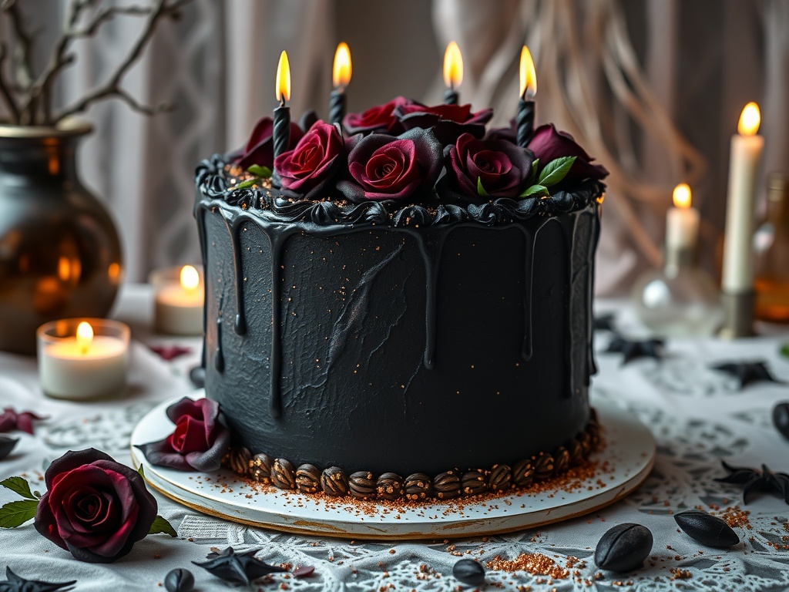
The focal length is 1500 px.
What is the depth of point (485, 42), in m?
1.162
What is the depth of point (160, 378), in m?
0.956
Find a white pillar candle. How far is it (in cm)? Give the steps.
Pixel: (742, 203)
Edge pixels: (735, 292), (750, 102)
Size in pixels = √((750 − 735)² + (292 − 102)²) = 191 px
Real size ≈ 13.2 cm
Distance = focal length × real size ÷ size in pixels = 1500 × 13.2 ÷ 191 = 103.7 cm
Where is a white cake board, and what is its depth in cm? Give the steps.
Pixel: (404, 521)
Edge pixels: (152, 486), (645, 478)
Size in pixels = √((645 − 152)² + (486 − 478)²) = 493 px
Real size ≈ 24.2 cm
Distance = focal length × real size ÷ size in pixels = 1500 × 24.2 ÷ 493 = 73.6 cm
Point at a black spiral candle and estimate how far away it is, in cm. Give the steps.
Pixel: (282, 129)
Edge pixels: (277, 156), (283, 101)
Size in pixels = √((283 − 277)² + (156 − 101)²) = 55 px
Real size ≈ 2.7 cm
Distance = focal length × real size ÷ size in pixels = 1500 × 2.7 ÷ 55 = 73.6 cm
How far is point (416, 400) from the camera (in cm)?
73.6
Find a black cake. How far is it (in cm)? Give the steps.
Pixel: (397, 326)
Edge pixels: (208, 304), (590, 348)
Size in pixels = √((590 − 208)² + (348 − 304)²) = 385 px
Real size ≈ 19.0 cm
Distance = focal length × real size ÷ size in pixels = 1500 × 19.0 ÷ 385 = 74.0 cm
